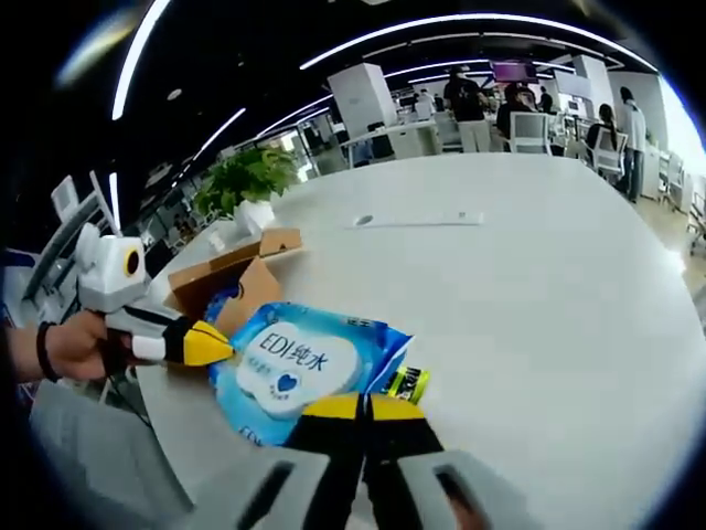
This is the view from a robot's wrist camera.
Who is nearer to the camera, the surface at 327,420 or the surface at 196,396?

surface at 327,420

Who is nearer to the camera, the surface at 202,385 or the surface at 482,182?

surface at 202,385

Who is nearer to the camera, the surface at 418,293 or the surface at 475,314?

surface at 475,314

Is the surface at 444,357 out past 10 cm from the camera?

yes

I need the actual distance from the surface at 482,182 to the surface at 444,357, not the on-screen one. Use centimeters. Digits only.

48.7

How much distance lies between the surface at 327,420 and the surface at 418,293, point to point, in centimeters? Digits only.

22.8

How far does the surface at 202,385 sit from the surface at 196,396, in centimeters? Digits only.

2.2

